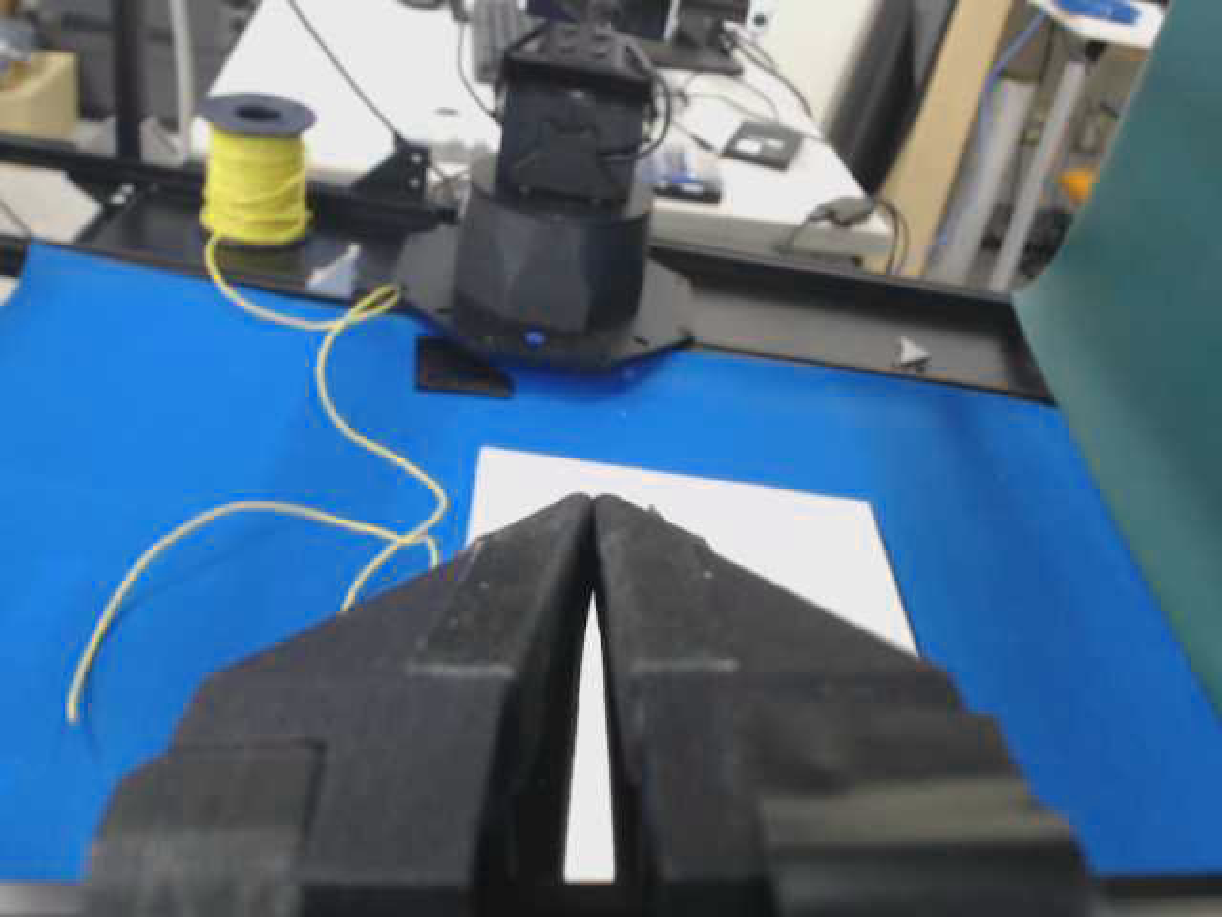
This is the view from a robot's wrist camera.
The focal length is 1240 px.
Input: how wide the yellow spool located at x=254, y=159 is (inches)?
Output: It measures about 2.7in.
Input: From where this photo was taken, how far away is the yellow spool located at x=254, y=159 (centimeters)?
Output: The yellow spool located at x=254, y=159 sits about 83.6cm away.
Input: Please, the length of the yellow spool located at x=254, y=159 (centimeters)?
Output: It's 10.8cm long.
